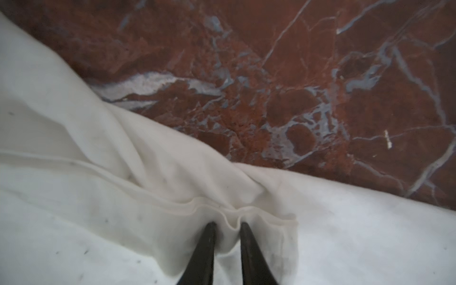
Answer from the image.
Prompt: left shift needed to align gripper with the cloth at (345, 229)?
A. Yes
B. No
Response: B

